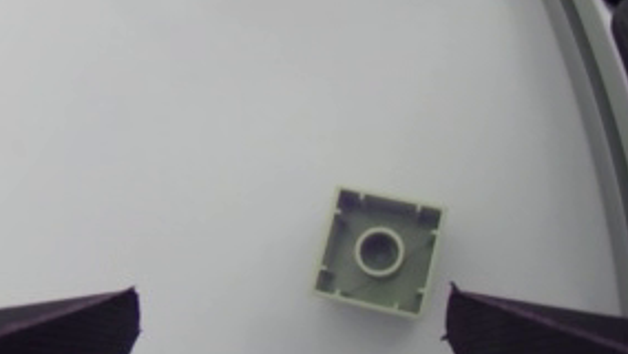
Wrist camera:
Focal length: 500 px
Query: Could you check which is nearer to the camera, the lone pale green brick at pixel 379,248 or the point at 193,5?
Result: lone pale green brick at pixel 379,248
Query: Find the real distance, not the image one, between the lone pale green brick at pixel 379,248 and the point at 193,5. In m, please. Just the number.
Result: 0.126
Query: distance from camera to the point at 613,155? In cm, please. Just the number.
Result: 13.5
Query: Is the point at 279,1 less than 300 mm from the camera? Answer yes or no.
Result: yes
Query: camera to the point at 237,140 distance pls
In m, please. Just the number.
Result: 0.174
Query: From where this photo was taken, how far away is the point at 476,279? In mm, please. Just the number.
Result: 148
